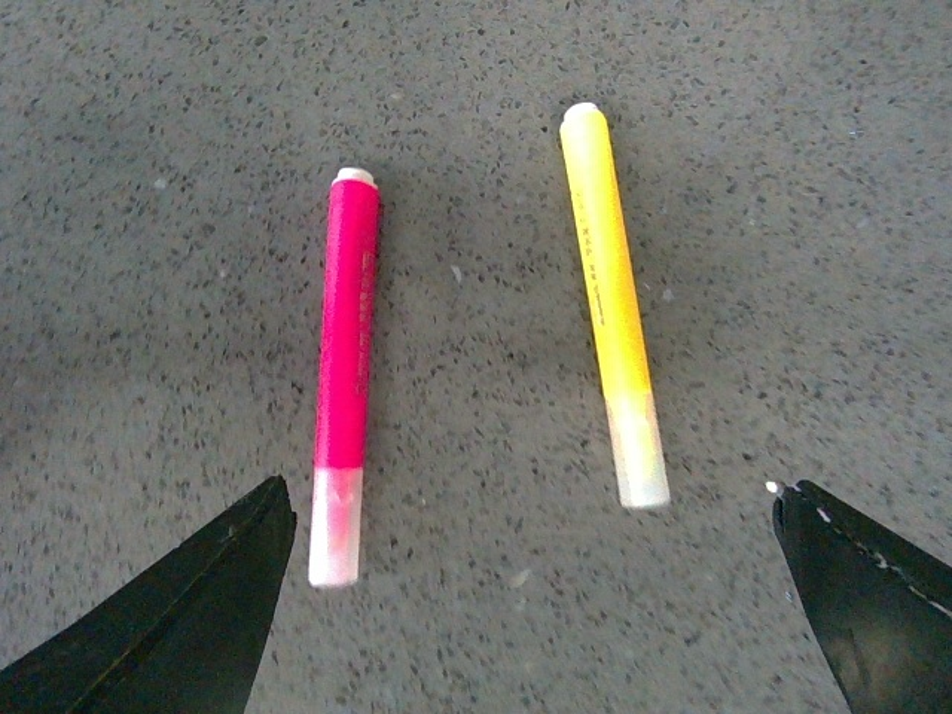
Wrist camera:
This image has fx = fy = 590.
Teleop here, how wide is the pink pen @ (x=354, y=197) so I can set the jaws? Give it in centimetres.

approximately 1.5 centimetres

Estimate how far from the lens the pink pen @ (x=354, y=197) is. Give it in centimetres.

approximately 18.6 centimetres

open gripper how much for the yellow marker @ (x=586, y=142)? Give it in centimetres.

approximately 1.5 centimetres

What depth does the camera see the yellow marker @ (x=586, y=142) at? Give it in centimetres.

approximately 18.8 centimetres

